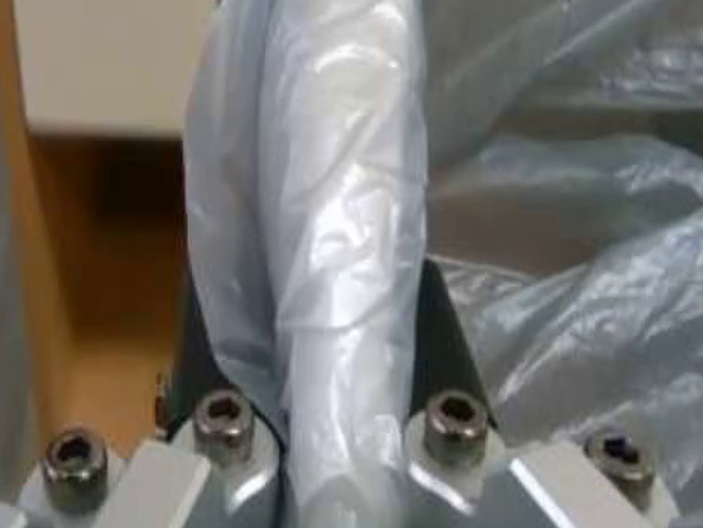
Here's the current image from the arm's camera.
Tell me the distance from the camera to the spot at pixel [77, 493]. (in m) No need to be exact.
0.09

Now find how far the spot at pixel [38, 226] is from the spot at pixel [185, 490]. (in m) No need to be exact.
0.34

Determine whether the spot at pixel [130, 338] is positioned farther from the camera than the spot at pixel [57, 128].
Yes.

